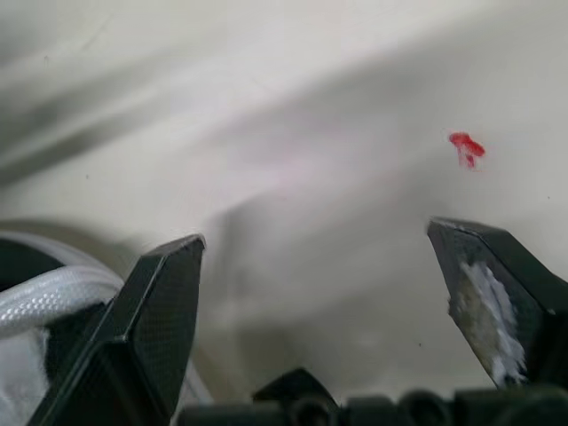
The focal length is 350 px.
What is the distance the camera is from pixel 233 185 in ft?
0.404

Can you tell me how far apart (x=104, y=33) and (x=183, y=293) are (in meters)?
0.115

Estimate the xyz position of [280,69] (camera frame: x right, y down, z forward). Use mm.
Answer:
(-2, -54, 127)

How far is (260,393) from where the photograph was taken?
108 millimetres

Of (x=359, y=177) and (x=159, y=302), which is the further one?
(x=359, y=177)

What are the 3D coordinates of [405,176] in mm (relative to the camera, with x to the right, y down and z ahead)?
(40, -13, 115)

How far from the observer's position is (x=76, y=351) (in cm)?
6.0

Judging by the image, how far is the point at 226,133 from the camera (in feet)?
0.412

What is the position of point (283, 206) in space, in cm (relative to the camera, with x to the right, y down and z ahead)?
(-0.1, -0.3, 12.0)

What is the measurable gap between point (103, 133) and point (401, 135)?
109 millimetres

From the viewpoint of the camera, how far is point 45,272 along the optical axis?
0.103 metres

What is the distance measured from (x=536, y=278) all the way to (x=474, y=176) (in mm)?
56

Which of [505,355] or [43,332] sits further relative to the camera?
[43,332]

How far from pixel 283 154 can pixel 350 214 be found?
0.031 m

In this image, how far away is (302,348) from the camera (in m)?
0.112

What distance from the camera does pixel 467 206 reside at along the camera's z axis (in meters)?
0.111

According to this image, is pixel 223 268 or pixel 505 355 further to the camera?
pixel 223 268

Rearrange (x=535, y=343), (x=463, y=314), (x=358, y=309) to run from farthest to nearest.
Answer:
(x=358, y=309) > (x=463, y=314) > (x=535, y=343)

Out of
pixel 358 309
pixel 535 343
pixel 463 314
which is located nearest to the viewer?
pixel 535 343

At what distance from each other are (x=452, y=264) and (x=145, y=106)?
4.59 inches

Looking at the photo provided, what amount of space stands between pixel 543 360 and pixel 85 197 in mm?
141

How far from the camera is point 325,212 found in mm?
118

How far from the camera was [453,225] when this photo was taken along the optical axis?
88 millimetres
